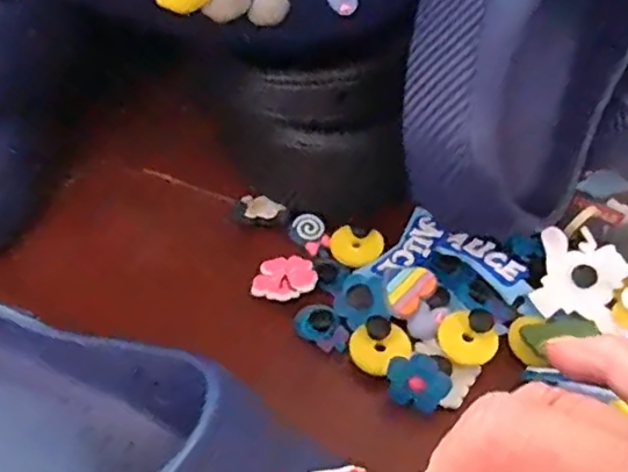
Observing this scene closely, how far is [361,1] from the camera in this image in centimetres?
29.6

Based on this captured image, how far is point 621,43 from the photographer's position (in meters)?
0.292

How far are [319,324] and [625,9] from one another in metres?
0.186

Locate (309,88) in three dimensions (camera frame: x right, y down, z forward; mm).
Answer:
(-2, -68, 312)

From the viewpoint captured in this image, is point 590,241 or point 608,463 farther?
point 590,241

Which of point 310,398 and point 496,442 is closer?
point 496,442

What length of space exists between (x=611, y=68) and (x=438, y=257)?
0.375ft

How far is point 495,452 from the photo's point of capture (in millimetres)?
133

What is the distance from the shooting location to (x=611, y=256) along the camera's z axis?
0.940ft

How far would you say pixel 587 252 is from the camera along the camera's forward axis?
0.289 meters

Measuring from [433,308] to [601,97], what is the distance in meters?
0.123

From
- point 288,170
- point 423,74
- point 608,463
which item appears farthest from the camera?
point 288,170

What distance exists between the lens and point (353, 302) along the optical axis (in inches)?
11.16

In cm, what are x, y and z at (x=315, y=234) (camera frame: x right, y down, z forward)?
(0.1, -0.1, 31.8)

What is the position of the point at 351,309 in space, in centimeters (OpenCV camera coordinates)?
(1.6, 3.1, 28.2)

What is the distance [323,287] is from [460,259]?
0.065 metres

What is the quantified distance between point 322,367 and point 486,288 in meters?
0.080

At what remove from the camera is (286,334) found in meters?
0.283

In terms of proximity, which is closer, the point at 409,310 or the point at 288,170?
the point at 409,310

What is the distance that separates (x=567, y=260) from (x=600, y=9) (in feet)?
0.347

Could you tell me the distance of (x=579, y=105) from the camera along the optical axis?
0.291 meters

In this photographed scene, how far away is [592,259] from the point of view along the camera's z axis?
287mm

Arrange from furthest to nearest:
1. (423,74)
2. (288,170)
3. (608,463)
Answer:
(288,170), (423,74), (608,463)
